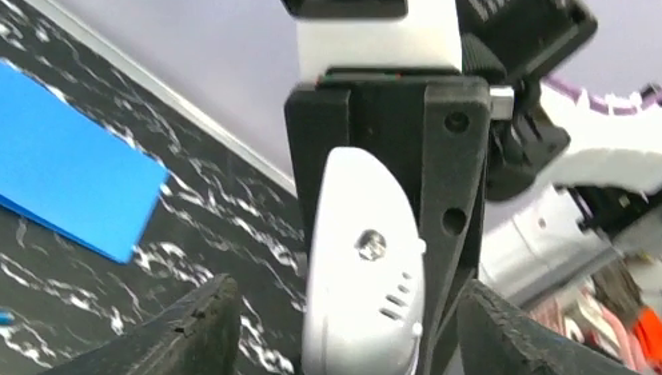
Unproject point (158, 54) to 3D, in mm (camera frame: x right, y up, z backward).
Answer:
(-249, 192, -854)

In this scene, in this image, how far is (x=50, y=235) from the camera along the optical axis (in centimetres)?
57.4

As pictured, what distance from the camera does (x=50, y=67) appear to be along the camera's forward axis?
717mm

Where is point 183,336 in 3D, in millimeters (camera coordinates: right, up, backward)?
(-25, -26, -100)

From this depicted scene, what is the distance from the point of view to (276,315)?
26.91 inches

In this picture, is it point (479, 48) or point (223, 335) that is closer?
point (223, 335)

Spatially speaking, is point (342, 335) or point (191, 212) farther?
point (191, 212)

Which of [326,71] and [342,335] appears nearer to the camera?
[342,335]

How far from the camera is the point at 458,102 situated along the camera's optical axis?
184 millimetres

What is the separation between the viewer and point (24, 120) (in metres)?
0.622

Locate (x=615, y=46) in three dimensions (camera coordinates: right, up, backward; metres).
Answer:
(0.353, 0.175, -0.704)

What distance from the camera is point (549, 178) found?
410 mm

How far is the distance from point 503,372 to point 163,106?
0.761 m

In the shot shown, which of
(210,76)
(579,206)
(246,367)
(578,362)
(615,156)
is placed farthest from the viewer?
(210,76)

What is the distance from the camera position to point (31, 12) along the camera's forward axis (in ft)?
2.484

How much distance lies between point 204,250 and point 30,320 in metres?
0.213

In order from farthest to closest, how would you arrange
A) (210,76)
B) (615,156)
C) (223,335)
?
(210,76) → (615,156) → (223,335)

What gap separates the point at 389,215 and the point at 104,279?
53.2cm

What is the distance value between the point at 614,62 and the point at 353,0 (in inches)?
25.15

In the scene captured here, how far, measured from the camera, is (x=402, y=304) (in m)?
0.104

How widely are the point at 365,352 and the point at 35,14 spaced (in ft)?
2.632

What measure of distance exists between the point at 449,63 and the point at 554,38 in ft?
0.261

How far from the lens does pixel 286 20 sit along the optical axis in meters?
0.780
